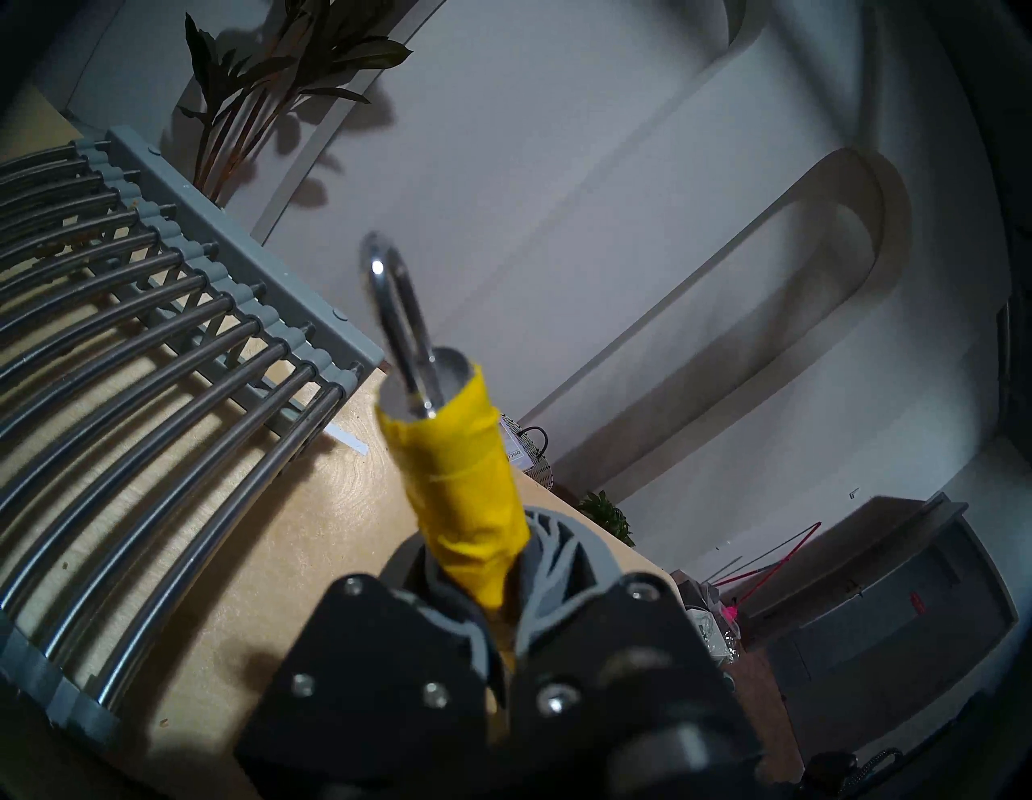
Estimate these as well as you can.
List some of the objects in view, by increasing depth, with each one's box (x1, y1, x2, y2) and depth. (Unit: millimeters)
- green leafy plant: [177, 0, 411, 202], 903 mm
- small green plant: [577, 490, 635, 547], 1891 mm

